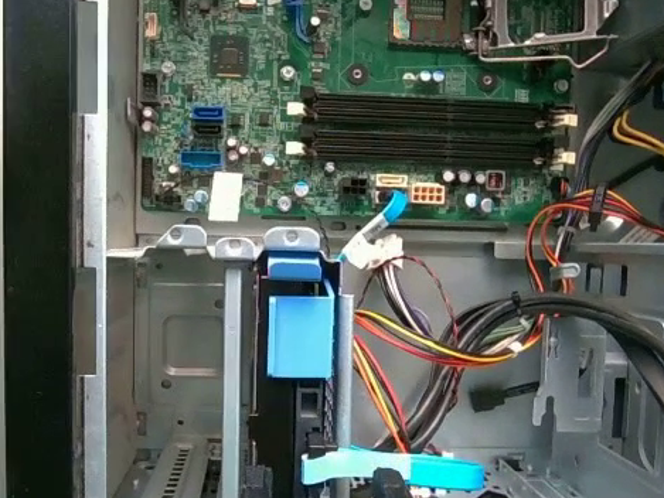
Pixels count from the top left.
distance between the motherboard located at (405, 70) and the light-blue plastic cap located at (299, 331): 7.9 inches.
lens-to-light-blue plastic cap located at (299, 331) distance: 6.9 inches.
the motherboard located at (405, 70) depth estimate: 12.7 inches.
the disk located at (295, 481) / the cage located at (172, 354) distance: 6.4 inches.
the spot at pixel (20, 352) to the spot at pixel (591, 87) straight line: 13.2 inches.
